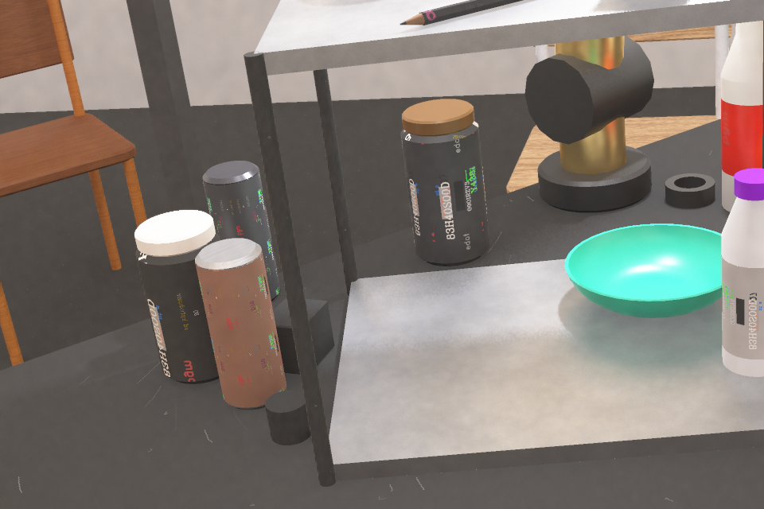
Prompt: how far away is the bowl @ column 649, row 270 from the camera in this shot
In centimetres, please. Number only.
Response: 108.4

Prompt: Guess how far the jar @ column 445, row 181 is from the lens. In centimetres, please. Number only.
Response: 114.5

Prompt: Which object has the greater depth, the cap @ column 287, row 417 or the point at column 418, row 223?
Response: point at column 418, row 223

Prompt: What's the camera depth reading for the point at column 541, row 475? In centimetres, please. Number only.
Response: 85.9

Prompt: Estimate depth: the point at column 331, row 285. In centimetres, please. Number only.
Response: 118.2

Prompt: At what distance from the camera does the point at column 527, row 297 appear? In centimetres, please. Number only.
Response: 107.6

